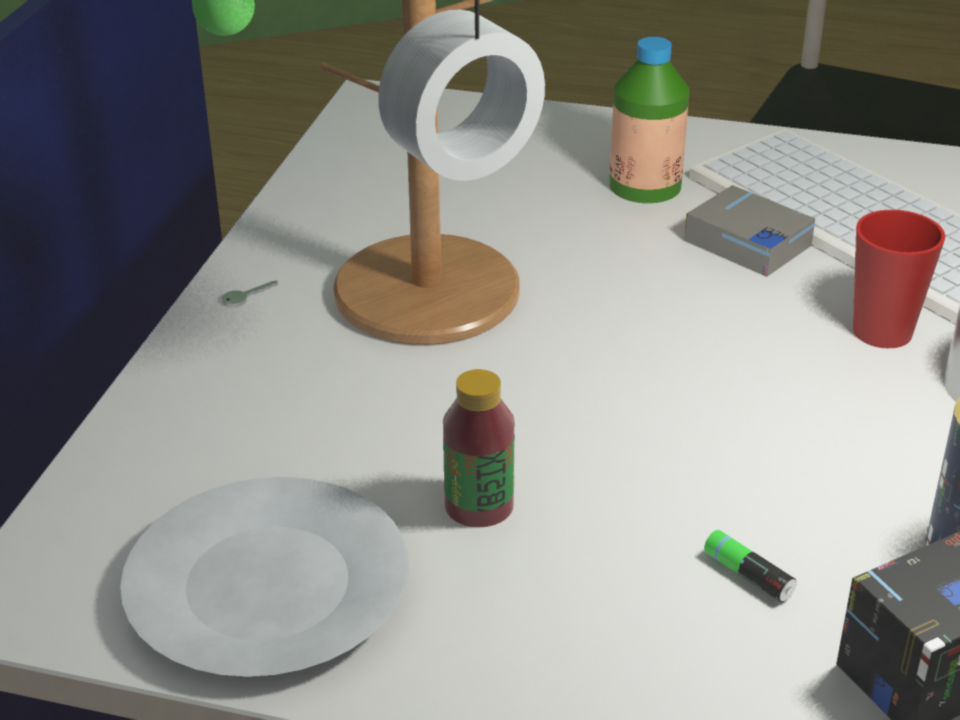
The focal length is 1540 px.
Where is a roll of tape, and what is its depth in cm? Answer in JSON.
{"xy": [430, 73], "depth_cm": 100.6}
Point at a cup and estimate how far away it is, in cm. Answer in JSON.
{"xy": [893, 274], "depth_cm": 119.5}
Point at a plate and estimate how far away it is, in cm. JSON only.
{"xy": [264, 576], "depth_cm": 102.7}
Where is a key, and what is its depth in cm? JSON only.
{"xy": [242, 296], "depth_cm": 130.4}
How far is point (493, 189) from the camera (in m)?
1.459
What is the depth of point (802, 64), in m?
2.577
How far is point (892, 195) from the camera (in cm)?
141.5
